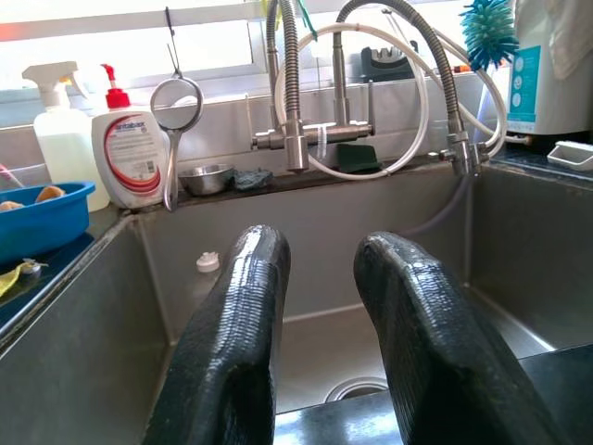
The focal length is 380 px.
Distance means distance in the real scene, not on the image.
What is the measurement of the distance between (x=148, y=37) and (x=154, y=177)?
0.203 meters

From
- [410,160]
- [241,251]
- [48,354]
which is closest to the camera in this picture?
[241,251]

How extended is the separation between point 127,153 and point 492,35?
1.555ft

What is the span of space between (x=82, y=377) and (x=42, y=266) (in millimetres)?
111

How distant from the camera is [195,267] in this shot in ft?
1.610

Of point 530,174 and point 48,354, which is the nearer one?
point 48,354

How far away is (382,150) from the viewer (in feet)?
1.972

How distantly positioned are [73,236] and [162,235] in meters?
0.136

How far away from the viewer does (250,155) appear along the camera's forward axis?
56.2 cm

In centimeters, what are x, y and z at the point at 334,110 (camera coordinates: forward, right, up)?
(54.2, 5.0, 16.1)

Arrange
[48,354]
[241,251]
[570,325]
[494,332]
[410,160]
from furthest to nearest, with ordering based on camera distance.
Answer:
[410,160] > [570,325] > [48,354] > [241,251] > [494,332]

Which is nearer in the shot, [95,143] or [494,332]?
[494,332]

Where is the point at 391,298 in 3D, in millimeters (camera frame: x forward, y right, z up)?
(77, 19, -16)

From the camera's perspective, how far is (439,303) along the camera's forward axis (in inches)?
2.55

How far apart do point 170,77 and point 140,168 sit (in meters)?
0.141

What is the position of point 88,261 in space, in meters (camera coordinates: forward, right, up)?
(0.357, -0.201, -0.038)

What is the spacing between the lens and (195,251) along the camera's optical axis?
53.8 cm

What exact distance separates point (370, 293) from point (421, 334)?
0.031 meters

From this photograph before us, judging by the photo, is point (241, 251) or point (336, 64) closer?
point (241, 251)

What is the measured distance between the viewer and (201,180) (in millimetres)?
520

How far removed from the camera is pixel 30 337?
0.811 ft

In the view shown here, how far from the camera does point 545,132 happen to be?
516 millimetres

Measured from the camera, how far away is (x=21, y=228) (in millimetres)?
347
